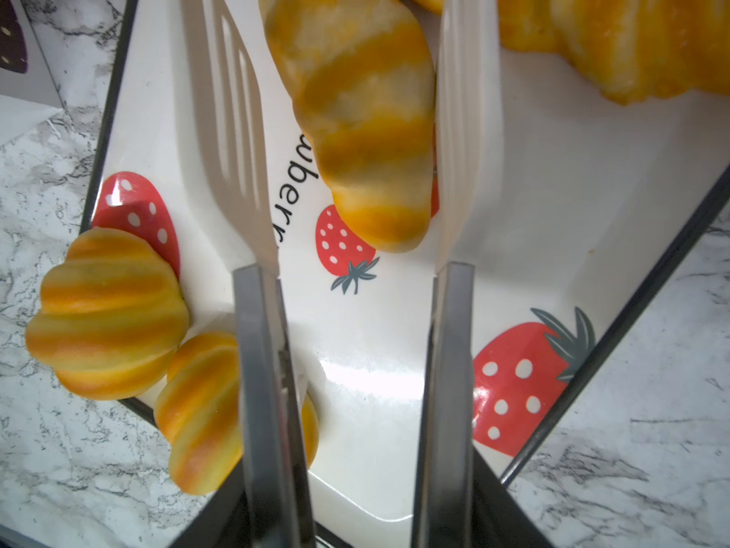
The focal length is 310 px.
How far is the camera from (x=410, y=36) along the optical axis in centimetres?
11.0

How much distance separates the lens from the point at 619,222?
0.428ft

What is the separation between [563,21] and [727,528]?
226 mm

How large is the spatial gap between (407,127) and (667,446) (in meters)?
0.19

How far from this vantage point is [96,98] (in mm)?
178

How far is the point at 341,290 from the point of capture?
16.5 centimetres

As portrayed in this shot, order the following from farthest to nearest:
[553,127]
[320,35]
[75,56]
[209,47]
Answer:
[75,56], [553,127], [320,35], [209,47]

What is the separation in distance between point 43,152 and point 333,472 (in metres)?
0.26

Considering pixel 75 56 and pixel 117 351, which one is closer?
pixel 117 351

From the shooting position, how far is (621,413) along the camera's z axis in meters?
0.15

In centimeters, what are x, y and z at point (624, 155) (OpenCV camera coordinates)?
(10.8, -4.6, 12.5)

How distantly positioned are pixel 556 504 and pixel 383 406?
0.338ft

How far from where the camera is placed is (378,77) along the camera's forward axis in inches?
4.22

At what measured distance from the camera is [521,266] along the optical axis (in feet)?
0.47

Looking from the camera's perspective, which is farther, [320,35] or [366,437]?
[366,437]

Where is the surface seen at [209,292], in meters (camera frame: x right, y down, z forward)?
(-0.092, 0.010, 0.183)

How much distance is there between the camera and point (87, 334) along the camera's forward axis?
147 millimetres

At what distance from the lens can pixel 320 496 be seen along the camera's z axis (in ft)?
0.63

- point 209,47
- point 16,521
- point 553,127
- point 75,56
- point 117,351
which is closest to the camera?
point 209,47

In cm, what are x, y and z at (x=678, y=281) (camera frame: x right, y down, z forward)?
(13.7, 0.3, 13.4)

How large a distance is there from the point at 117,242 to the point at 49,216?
92 millimetres

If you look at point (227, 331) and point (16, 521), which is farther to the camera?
point (16, 521)

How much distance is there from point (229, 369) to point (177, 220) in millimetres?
88
